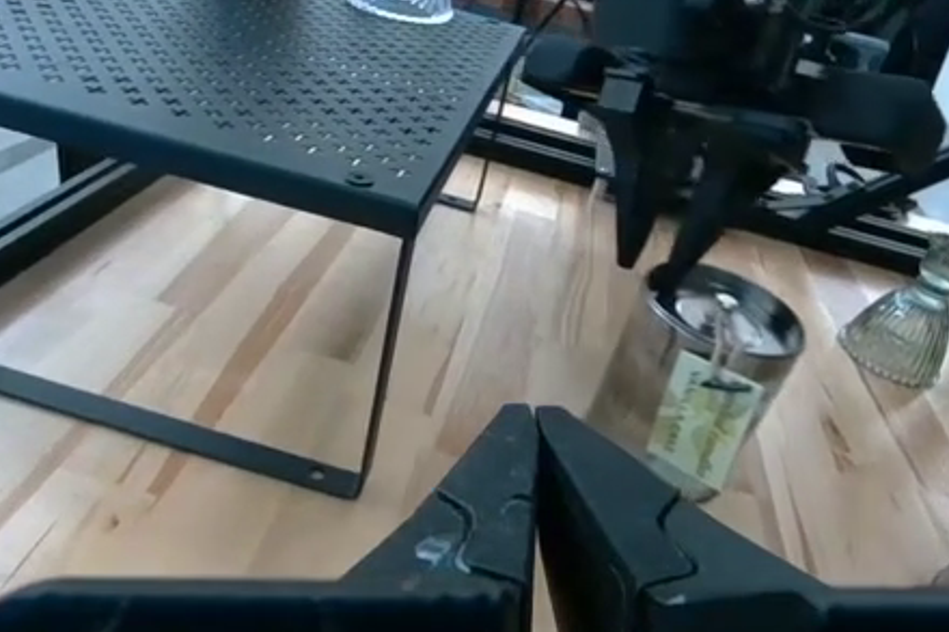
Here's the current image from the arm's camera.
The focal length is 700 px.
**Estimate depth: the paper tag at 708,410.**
11.6 inches

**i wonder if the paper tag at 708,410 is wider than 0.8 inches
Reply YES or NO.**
YES

